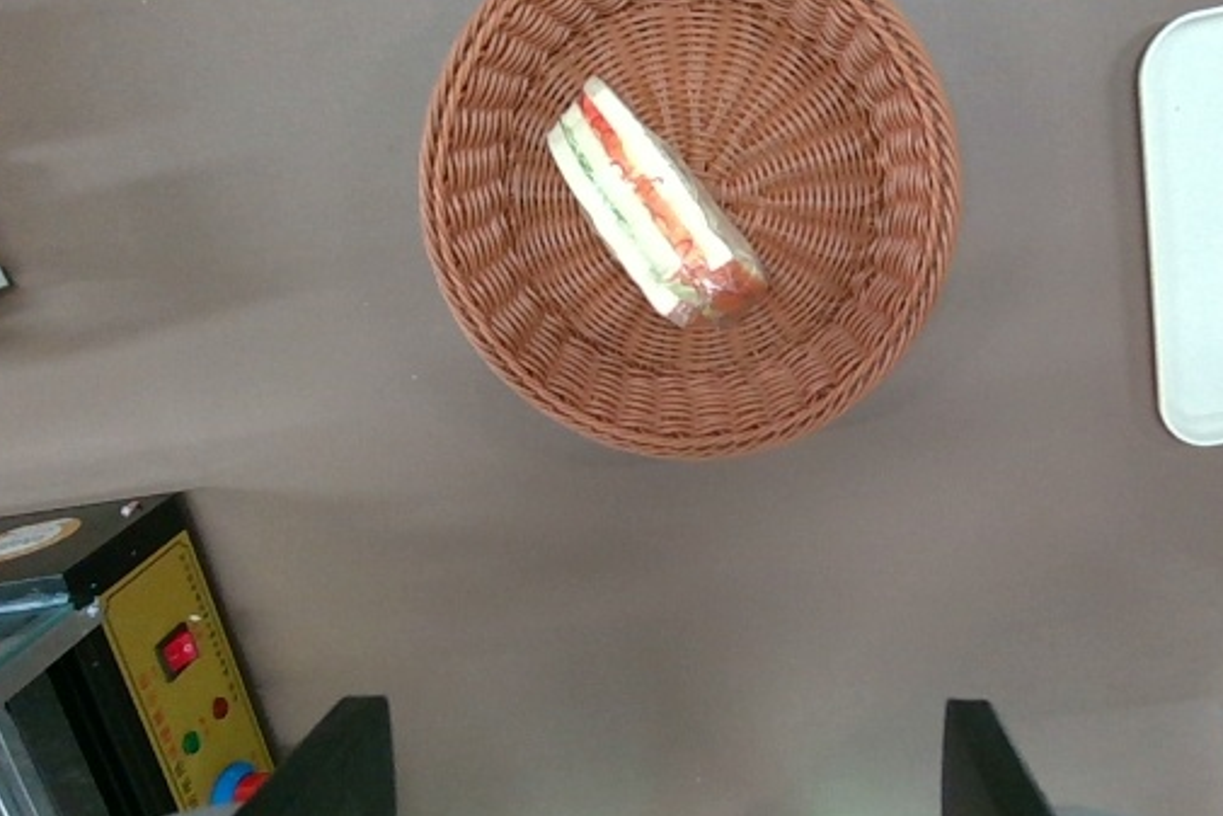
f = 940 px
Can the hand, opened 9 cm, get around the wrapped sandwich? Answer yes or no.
Yes
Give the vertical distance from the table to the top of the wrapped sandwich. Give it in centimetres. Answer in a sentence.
Measured up from the table, the highest point of the wrapped sandwich is at 13 cm.
